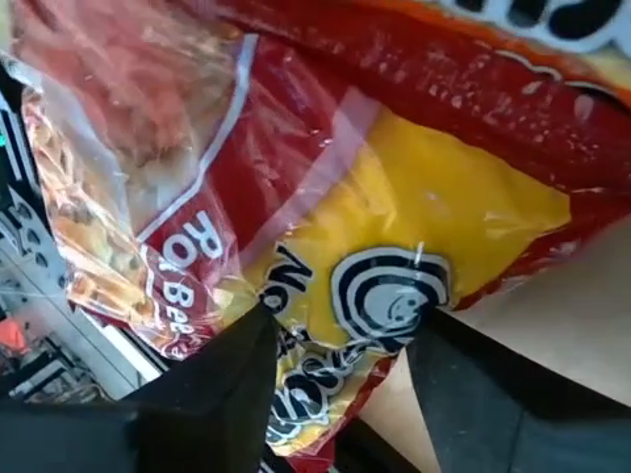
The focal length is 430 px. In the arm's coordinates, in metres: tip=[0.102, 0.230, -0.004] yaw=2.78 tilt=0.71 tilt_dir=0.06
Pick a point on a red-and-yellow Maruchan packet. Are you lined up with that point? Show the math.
Red-and-yellow Maruchan packet: pixel (402, 224)
Where the gripper would land if it went straight down: (340, 315)
Offset right in the image ≈ 0.013 m
Offset up in the image ≈ 0.035 m
Image right, in the arm's axes = (cos(yaw), sin(yaw)) = (cos(2.78), sin(2.78)) = (-0.935, 0.354)
Image up, in the arm's axes = (-sin(yaw), cos(yaw)) = (-0.354, -0.935)
Move = offset right · image right + offset up · image up = 0.013 · (-0.935, 0.354) + 0.035 · (-0.354, -0.935) = (-0.025, -0.028) m
Target = tip + move = (0.102, 0.230) + (-0.025, -0.028) = (0.077, 0.202) m
Length of the move = √((-0.025)² + (-0.028)²) = 0.038 m
Lined up (within 0.02 m)? 0.038 ≥ 0.02, so no
